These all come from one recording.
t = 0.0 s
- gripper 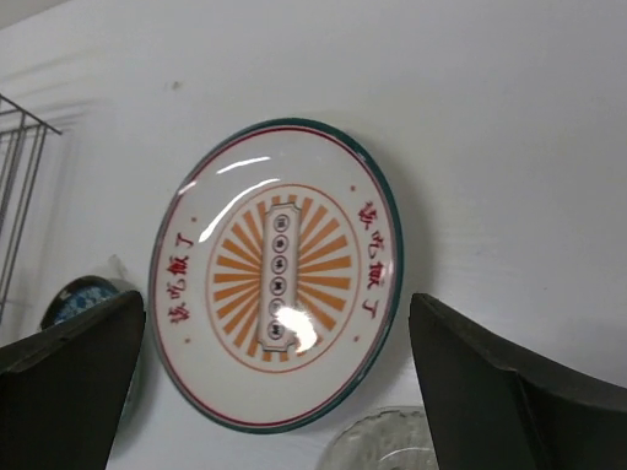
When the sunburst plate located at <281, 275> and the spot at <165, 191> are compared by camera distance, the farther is the spot at <165, 191>.
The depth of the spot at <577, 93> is 24.7 centimetres.
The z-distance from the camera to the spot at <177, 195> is 35.8 centimetres.
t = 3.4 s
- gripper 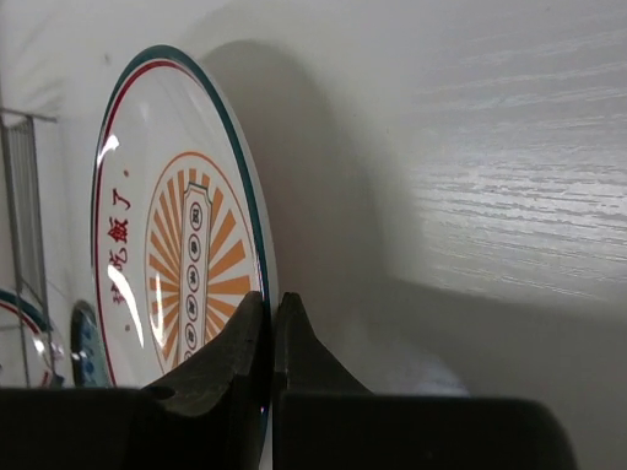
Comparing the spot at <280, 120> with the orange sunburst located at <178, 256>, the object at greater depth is the orange sunburst located at <178, 256>.
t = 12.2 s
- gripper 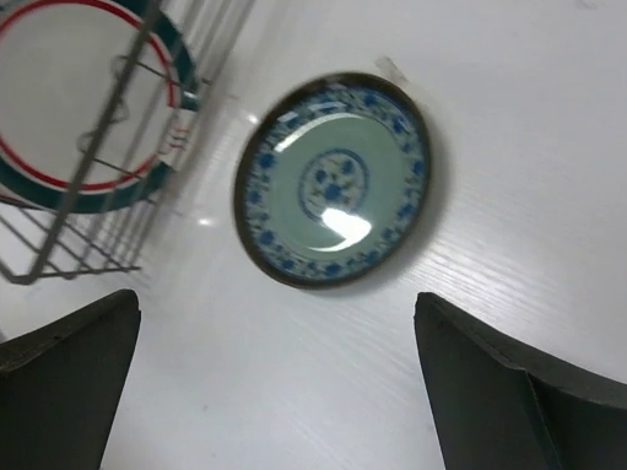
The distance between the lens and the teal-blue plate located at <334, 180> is 33.5 centimetres.
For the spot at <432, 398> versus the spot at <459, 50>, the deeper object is the spot at <459, 50>.
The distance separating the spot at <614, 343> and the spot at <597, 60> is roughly 15.1 centimetres.
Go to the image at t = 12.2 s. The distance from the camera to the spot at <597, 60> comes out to 26.9 centimetres.
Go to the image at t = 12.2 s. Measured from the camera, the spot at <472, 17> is 31.4 centimetres away.
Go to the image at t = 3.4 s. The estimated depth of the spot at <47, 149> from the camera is 50.7 centimetres.
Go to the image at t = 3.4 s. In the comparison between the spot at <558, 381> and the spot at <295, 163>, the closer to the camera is the spot at <558, 381>.
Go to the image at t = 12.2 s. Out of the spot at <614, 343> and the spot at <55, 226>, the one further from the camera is the spot at <55, 226>.
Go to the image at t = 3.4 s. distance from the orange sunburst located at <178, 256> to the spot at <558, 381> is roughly 16.6 centimetres
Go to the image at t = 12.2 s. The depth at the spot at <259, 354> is 34.0 centimetres.
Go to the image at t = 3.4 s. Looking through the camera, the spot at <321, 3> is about 15.2 centimetres away.
